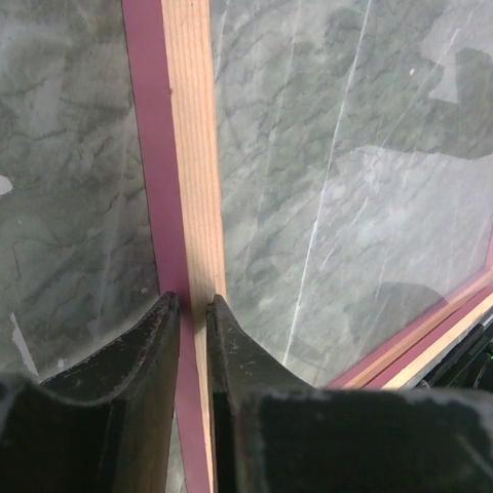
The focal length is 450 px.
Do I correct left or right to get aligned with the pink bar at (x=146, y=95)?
Should be left.
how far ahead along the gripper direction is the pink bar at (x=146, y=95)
Close to 3.5 cm.
